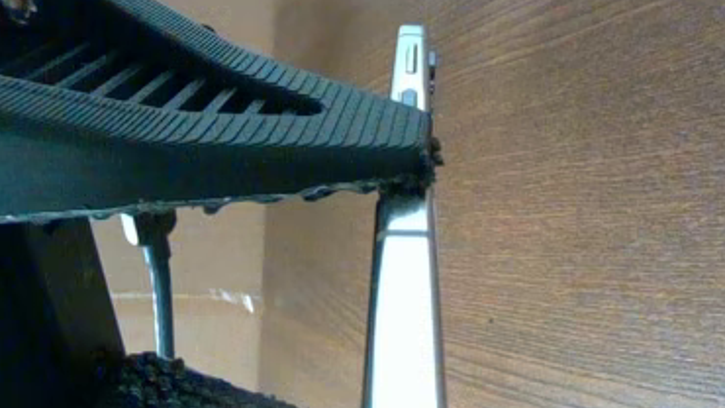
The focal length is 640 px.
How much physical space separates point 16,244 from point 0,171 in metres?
0.063

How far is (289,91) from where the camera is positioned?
9.3 cm

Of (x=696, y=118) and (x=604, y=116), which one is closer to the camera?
(x=696, y=118)

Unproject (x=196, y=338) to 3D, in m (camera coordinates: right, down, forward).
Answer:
(-0.192, 0.158, 0.755)

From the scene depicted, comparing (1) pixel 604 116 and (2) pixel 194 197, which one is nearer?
(2) pixel 194 197

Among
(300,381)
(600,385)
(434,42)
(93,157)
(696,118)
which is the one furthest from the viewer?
(300,381)

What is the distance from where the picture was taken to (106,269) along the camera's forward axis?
2.360ft

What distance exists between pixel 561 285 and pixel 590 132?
0.212 feet

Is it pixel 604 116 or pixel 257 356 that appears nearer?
pixel 604 116

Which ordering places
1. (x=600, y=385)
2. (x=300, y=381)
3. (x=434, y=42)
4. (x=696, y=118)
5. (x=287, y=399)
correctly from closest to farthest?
1. (x=696, y=118)
2. (x=600, y=385)
3. (x=434, y=42)
4. (x=300, y=381)
5. (x=287, y=399)

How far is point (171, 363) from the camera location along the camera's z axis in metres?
0.160

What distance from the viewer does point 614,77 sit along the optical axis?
0.241 meters

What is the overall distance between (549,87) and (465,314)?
12.7 centimetres

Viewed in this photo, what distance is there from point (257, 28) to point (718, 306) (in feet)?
2.357

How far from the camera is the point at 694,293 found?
0.198m

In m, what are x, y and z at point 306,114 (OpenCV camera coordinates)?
(-0.008, -0.013, 0.092)

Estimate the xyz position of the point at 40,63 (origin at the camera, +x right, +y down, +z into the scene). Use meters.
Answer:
(-0.047, -0.021, 0.099)

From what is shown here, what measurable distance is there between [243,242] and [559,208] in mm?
566

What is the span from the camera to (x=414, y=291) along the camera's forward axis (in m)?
0.083

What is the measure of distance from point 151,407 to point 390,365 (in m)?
0.091

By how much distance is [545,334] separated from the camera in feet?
0.884

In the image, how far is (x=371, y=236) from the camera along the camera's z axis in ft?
1.526

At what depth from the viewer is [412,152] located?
84mm
